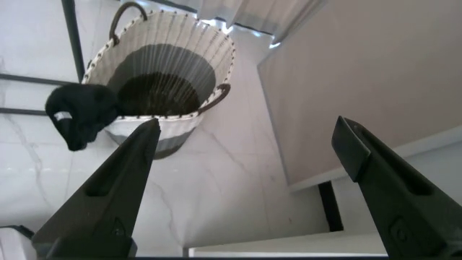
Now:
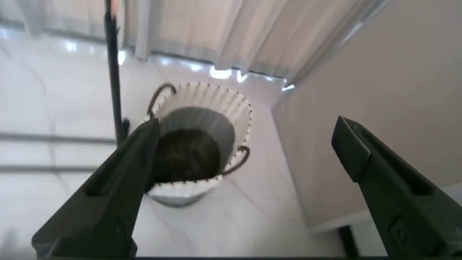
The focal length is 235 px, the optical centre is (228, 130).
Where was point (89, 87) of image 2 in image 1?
[47, 23]
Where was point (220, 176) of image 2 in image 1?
[195, 113]
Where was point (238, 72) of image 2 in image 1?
[223, 24]
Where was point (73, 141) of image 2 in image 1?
[28, 82]
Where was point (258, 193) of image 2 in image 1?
[240, 150]
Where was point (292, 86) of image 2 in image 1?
[280, 43]
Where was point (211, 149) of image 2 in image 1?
[190, 99]
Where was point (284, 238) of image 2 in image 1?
[264, 195]
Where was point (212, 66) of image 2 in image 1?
[194, 15]
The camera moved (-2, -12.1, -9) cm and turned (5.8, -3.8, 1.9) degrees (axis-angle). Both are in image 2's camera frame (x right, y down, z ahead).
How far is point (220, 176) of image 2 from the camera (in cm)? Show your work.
Match in image 1: (195, 113)
Lens distortion: small
Without the rotation = (195, 113) rotated by (-5.8, 3.8, -1.9) degrees = (211, 138)
Shift in y = 138 - 176 = -38 px
Pixels from centre = 138 - 130 = 8 px
Depth = (focal length * move down - pixels from centre * move ahead) / shift = (235 * (-12.1) - 8 * (-9)) / (-38) = (-2843.5 - (-72)) / (-38) = -2771.5 / (-38) = 72.9 cm
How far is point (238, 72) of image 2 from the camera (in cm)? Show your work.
Match in image 1: (223, 24)
Lens distortion: small
Without the rotation = (223, 24) rotated by (-5.8, 3.8, -1.9) degrees = (236, 51)
Shift in y = 51 - 72 = -21 px
Pixels from centre = 51 - 130 = -79 px
Depth = (focal length * move down - pixels from centre * move ahead) / shift = (235 * (-12.1) - (-79) * (-9)) / (-21) = (-2843.5 - 711) / (-21) = -3554.5 / (-21) = 169.3 cm
